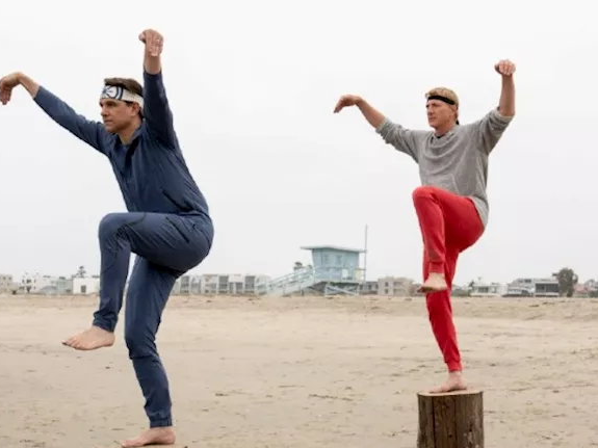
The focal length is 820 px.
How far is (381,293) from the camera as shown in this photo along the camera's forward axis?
45182 millimetres

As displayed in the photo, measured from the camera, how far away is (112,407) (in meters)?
9.47

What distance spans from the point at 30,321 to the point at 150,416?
20353mm

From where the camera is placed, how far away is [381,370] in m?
12.4

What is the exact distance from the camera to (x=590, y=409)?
9.27 metres

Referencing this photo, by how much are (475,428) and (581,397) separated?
5367 millimetres

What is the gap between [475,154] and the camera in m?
5.42

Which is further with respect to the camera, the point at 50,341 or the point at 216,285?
the point at 216,285

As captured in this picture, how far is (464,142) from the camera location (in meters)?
5.45

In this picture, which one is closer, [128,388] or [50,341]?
[128,388]

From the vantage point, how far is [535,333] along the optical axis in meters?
17.6

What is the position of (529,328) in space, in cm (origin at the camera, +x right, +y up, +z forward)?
(518, -237, 1856)

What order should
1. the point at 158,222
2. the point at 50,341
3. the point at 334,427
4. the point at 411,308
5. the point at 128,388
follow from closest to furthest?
the point at 158,222 → the point at 334,427 → the point at 128,388 → the point at 50,341 → the point at 411,308

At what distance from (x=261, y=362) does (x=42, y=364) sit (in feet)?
11.8

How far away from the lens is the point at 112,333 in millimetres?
3800

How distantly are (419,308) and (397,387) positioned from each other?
13.8 metres

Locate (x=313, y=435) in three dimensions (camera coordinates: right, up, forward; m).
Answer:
(0.15, -2.15, 8.25)

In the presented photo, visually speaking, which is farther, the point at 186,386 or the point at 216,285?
the point at 216,285

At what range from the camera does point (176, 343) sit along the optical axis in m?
16.3

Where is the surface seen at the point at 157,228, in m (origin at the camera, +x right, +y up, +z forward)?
(-0.66, -0.02, 3.83)

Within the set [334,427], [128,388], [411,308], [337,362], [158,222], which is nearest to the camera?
[158,222]

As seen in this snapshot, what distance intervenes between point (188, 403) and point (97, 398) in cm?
122

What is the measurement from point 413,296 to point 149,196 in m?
28.5
